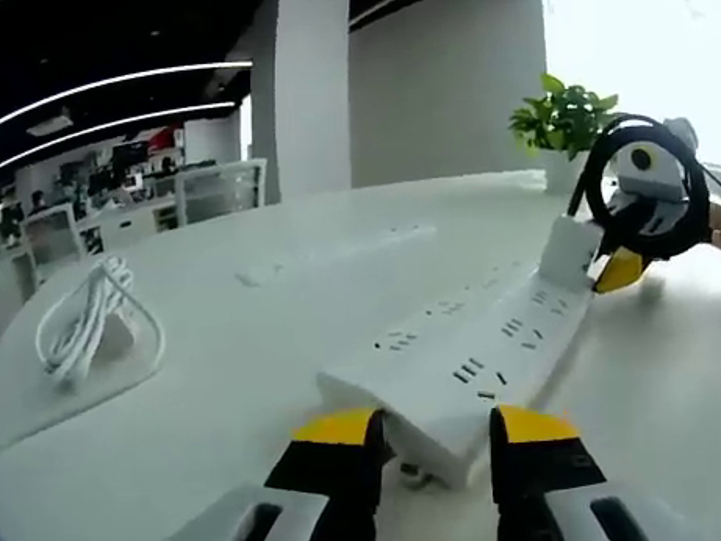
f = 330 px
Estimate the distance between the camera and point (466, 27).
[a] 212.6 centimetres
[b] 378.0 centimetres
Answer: a
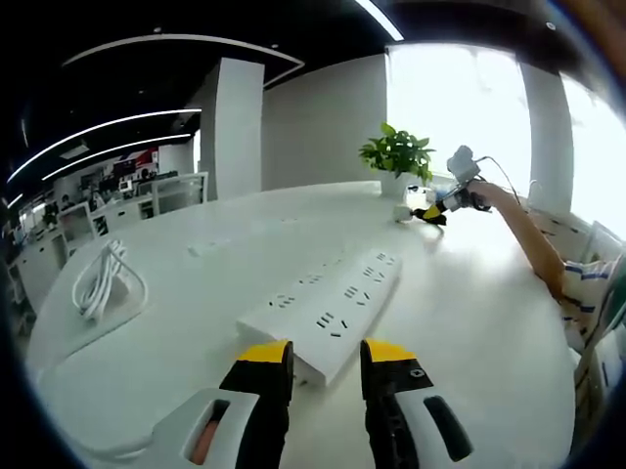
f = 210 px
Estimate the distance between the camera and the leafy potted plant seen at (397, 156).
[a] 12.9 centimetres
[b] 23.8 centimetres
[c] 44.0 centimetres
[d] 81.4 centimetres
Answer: d
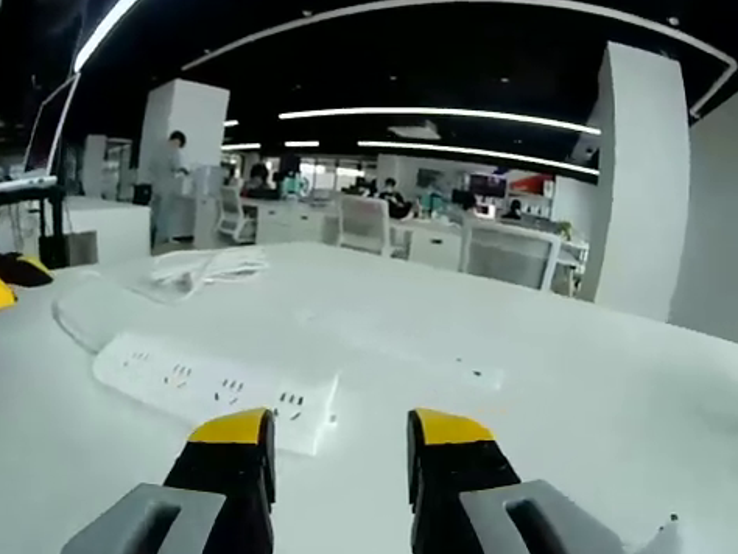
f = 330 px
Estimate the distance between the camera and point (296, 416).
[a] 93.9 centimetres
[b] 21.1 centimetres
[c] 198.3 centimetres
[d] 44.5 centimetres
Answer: b
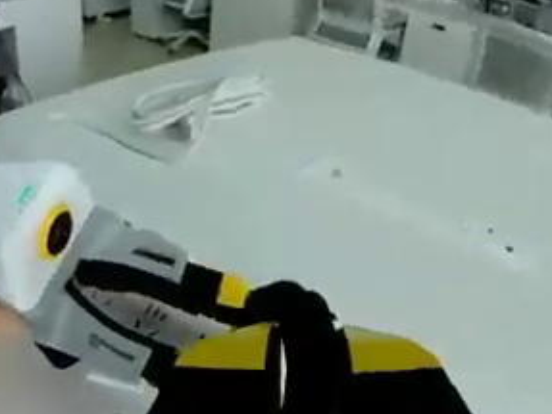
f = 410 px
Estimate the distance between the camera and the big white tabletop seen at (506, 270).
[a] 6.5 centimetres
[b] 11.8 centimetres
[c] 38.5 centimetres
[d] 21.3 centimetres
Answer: c
